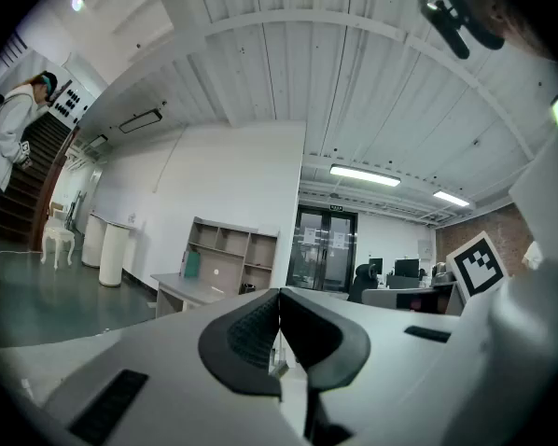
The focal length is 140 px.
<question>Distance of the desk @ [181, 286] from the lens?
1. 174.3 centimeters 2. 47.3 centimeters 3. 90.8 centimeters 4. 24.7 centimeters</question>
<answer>3</answer>
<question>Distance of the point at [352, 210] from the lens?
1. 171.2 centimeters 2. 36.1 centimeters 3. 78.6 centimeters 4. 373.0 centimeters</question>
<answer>4</answer>
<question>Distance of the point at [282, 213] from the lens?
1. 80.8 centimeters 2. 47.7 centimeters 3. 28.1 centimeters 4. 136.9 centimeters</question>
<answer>4</answer>
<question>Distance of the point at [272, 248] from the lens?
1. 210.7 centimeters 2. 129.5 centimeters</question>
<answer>2</answer>
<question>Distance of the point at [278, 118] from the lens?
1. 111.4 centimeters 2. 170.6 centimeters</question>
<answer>2</answer>
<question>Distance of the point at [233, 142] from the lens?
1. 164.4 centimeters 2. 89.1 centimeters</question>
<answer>1</answer>
